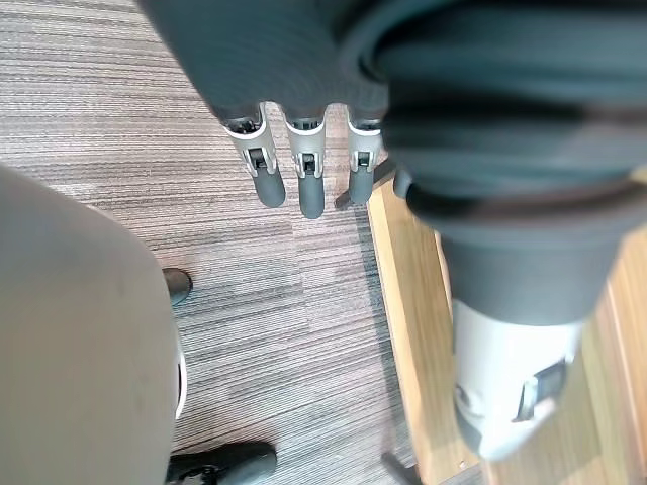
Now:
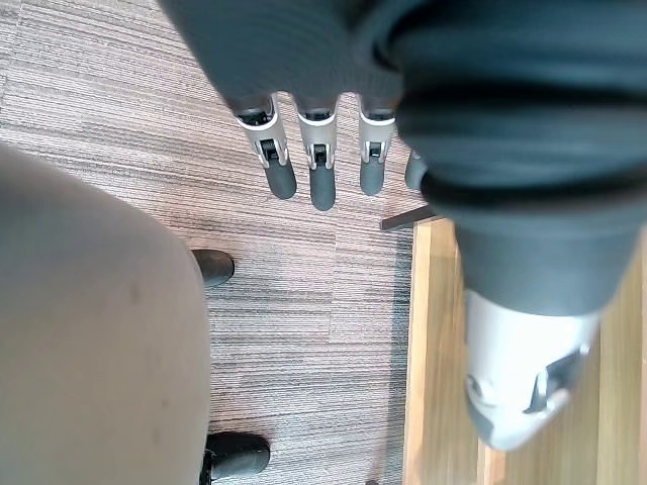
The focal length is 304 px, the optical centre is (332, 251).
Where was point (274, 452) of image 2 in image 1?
[281, 452]
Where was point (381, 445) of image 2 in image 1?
[387, 416]
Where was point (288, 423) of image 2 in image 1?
[289, 421]
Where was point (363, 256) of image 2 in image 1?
[324, 239]
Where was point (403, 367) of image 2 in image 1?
[390, 337]
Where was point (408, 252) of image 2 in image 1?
[368, 224]
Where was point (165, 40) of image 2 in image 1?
[56, 63]
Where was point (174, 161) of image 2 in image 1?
[98, 186]
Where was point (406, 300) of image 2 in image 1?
[377, 273]
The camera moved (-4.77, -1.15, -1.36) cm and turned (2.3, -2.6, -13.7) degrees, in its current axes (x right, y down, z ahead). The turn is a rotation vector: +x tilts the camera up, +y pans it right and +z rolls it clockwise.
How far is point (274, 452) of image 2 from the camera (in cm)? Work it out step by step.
Same point in image 1: (281, 452)
Lens distortion: small
With the camera's turn undone = (281, 452) rotated by (-2.3, 2.6, 13.7) degrees = (246, 451)
Disparity in x = 246 - 274 = -28 px
Pixels from centre = 246 - 332 = -86 px
Depth = (focal length * move right - pixels from centre * move ahead) / disparity = (304 * (-4.77) - (-86) * (-1.36)) / (-28) = (-1450.08 - 116.96) / (-28) = -1567.04 / (-28) = 56.0 cm
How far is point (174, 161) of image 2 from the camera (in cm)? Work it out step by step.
Same point in image 1: (98, 186)
Lens distortion: small
With the camera's turn undone = (98, 186) rotated by (-2.3, 2.6, 13.7) degrees = (141, 151)
Disparity in x = 141 - 174 = -33 px
Pixels from centre = 141 - 332 = -191 px
Depth = (focal length * move right - pixels from centre * move ahead) / disparity = (304 * (-4.77) - (-191) * (-1.36)) / (-33) = (-1450.08 - 259.76) / (-33) = -1709.84 / (-33) = 51.8 cm
